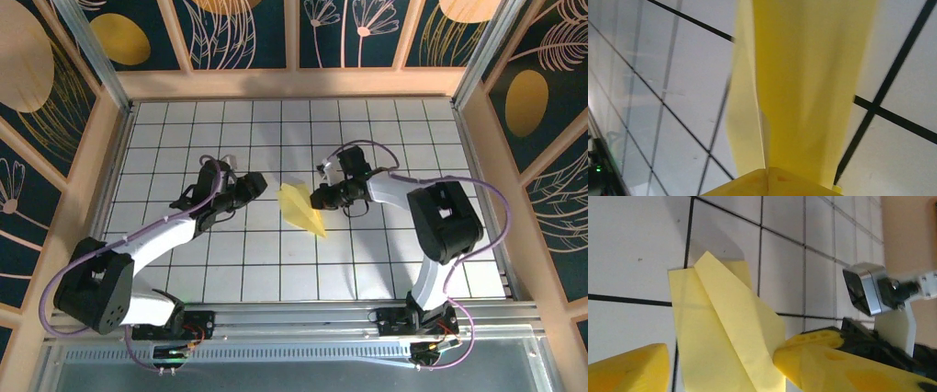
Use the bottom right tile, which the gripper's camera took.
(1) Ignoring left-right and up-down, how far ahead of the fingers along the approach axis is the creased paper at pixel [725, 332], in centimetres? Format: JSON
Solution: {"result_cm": 11.6}
